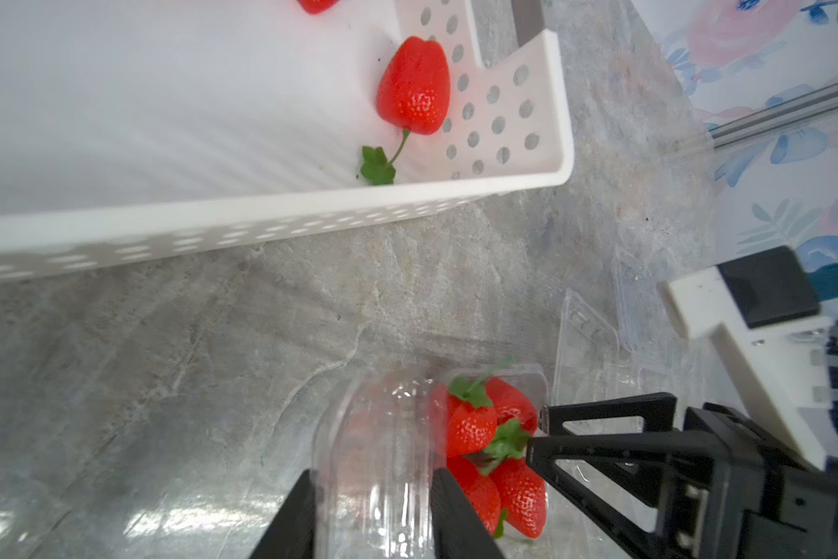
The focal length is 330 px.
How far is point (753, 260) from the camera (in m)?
0.150
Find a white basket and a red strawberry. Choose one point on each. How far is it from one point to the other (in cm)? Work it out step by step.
White basket: pixel (137, 130), depth ~ 13.0 cm
Red strawberry: pixel (522, 486), depth ~ 19.2 cm
Gap in the image plane ~ 24.8 cm
Depth gap = 19.2 - 13.0 = 6.2 cm
Straight-line distance = sqrt(gap in the image plane**2 + depth gap**2) = sqrt(24.8**2 + 6.2**2) = 25.6 cm
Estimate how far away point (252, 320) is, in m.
0.150
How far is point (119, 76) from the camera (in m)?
0.128
